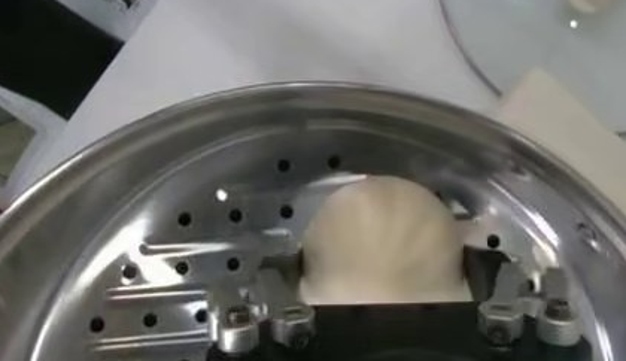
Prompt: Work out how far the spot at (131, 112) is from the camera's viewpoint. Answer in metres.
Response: I'd estimate 0.413 metres.

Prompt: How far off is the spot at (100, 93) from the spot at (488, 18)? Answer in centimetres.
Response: Roughly 31.8 centimetres.

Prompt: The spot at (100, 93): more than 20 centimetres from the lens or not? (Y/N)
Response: Y

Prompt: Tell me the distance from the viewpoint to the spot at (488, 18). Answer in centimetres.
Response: Somewhere near 38.2 centimetres.

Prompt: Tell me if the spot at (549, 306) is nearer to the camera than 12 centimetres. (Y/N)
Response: N

